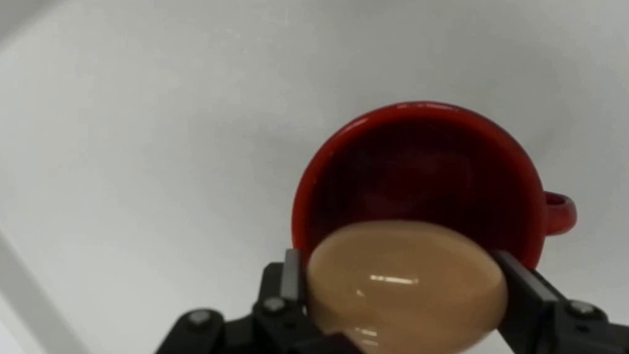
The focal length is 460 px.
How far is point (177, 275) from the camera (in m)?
0.285
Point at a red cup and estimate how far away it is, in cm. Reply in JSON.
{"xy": [420, 167], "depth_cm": 21.9}
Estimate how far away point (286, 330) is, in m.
0.112
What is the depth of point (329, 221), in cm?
21.7
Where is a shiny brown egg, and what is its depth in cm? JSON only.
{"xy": [406, 297], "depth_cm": 13.7}
